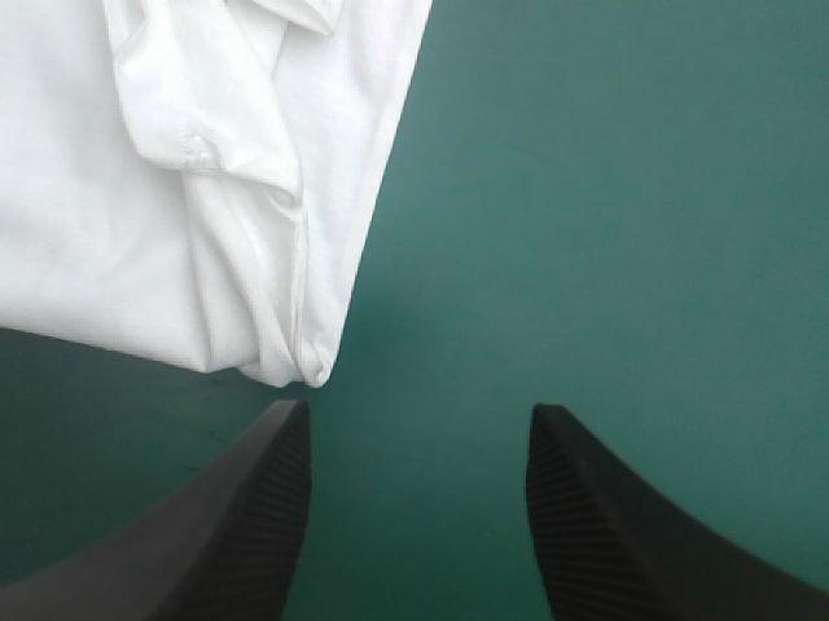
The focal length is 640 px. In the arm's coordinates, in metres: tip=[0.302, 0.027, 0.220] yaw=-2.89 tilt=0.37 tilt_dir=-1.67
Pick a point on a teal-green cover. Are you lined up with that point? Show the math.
Teal-green cover: pixel (622, 196)
Spot straight below the gripper: (369, 354)
Offset right in the picture ~ 0.107 m
Offset up in the picture ~ 0.067 m
Picture right, in the arm's axes = (cos(yaw), sin(yaw)) = (cos(-2.89), sin(-2.89)) = (-0.969, -0.249)
Picture up, in the arm's axes = (-sin(yaw), cos(yaw)) = (0.249, -0.969)
Move = offset right * picture right + offset up * picture up = 0.107 * (-0.969, -0.249) + 0.067 * (0.249, -0.969) = (-0.087, -0.092) m
New position = tip + move = (0.302, 0.027) + (-0.087, -0.092) = (0.215, -0.065) m
Length of the move = sqrt((-0.087)**2 + (-0.092)**2) = 0.127 m
Lined up (within 0.02 m)? 0.127 >= 0.02, so no
